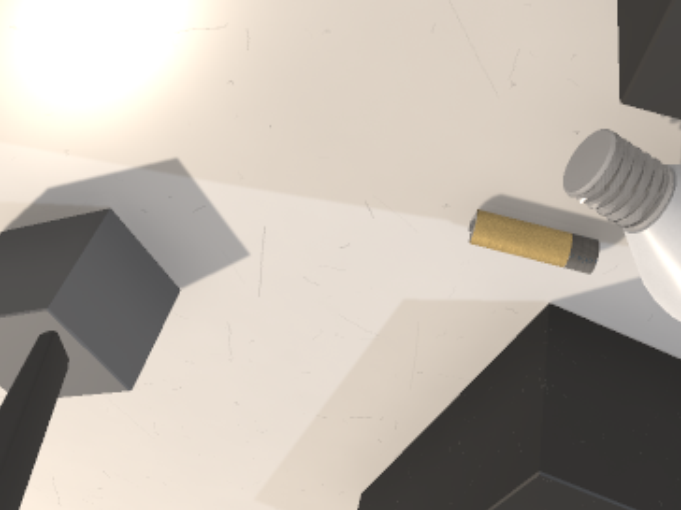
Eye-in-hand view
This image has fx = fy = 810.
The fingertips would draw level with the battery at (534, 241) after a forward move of 14.4 centimeters.
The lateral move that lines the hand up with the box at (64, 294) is 13.7 centimeters to the left.
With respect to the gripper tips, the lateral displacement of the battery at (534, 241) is 5.6 centimeters to the right.
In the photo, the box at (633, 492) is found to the right of the gripper.
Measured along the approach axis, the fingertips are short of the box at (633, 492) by 7.5 centimeters.
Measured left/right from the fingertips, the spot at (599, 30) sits 6.8 centimeters to the right.
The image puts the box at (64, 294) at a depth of 34.0 centimeters.
